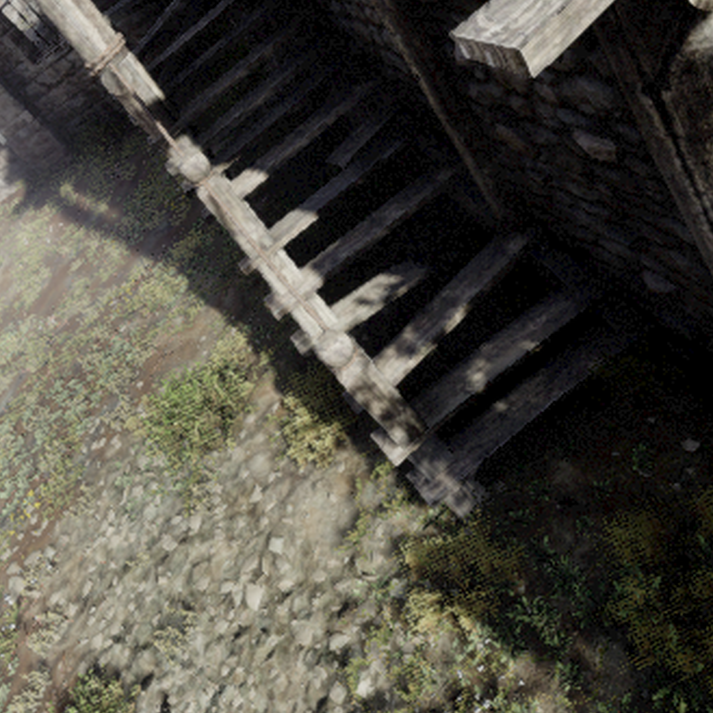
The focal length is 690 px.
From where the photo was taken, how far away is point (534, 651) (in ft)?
16.8

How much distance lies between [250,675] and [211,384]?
10.5 feet

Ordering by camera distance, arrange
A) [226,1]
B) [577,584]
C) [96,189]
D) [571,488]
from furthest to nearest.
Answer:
[96,189]
[226,1]
[571,488]
[577,584]

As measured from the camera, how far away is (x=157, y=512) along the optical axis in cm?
824

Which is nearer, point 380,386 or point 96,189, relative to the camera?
point 380,386

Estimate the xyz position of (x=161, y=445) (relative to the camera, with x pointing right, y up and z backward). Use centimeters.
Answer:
(-241, -102, -860)

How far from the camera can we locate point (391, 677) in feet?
18.4

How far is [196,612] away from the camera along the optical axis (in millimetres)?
7091

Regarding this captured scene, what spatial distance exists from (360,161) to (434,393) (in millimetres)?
2407

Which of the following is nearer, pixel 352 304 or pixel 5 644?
pixel 352 304

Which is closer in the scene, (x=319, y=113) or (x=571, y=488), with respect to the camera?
(x=571, y=488)

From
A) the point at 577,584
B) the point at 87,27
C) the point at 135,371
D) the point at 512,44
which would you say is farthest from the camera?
the point at 135,371

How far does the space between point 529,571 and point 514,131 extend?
323 centimetres

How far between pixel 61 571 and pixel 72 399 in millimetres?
3036

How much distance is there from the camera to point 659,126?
3.15 meters

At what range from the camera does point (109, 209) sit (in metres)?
15.8

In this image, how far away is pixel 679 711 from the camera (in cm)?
445

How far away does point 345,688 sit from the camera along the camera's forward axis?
5827 millimetres

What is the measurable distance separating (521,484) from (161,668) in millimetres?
3808

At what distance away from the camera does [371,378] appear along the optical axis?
5.53 meters

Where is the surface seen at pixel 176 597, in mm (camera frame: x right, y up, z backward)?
(-1843, -2341, -7336)

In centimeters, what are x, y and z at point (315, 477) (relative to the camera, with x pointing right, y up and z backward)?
(-45, -115, -725)

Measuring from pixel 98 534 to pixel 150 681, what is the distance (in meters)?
2.23
